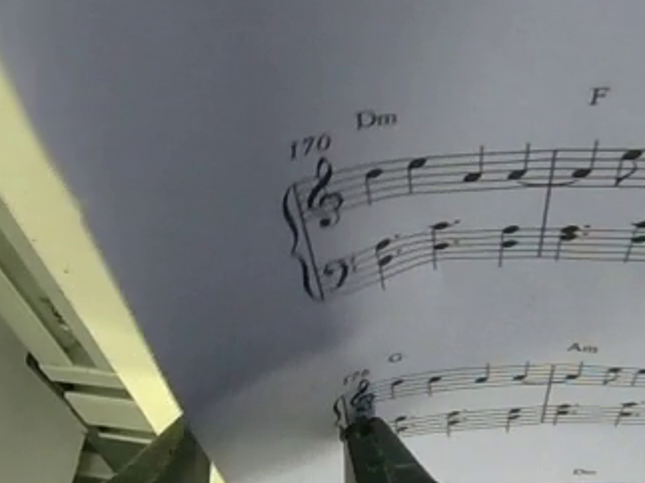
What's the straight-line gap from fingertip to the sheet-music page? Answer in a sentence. From the end effector fingertips to the sheet-music page it is 7 cm.
